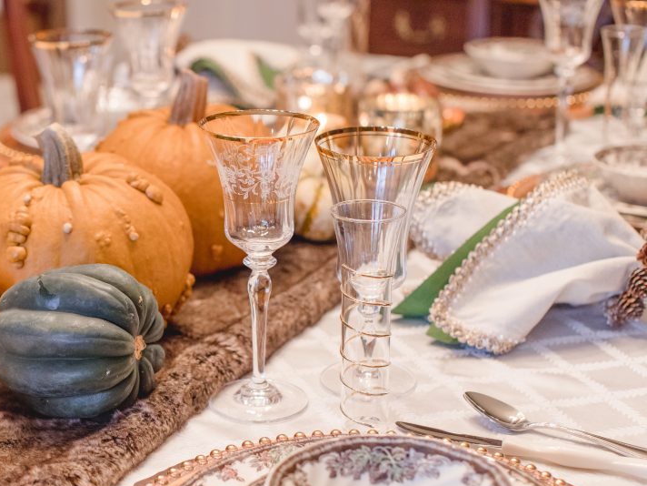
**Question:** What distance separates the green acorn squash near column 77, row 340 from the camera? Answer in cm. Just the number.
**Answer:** 101.6

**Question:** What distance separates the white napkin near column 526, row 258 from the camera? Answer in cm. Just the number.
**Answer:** 116.9

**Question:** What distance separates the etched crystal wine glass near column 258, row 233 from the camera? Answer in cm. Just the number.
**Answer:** 104.5

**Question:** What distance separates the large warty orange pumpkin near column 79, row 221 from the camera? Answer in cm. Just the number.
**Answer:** 114.8

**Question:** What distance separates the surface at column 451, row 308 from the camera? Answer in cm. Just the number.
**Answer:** 116.5

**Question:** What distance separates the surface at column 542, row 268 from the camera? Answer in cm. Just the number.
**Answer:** 117.3

